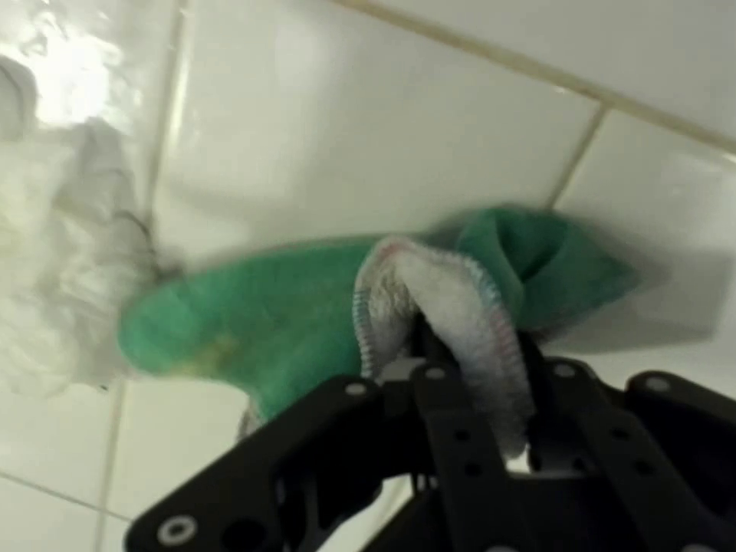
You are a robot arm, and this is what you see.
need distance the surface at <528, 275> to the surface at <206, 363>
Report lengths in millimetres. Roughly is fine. Around 104 mm.
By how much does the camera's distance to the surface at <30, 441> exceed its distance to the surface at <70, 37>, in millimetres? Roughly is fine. Depth difference is 77 mm.
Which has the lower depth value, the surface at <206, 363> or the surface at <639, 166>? The surface at <639, 166>.
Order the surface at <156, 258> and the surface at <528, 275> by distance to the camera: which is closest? Going with the surface at <528, 275>.
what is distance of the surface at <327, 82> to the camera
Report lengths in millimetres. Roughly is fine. I'd estimate 150 mm.
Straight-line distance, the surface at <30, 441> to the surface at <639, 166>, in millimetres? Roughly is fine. Straight line: 247 mm.
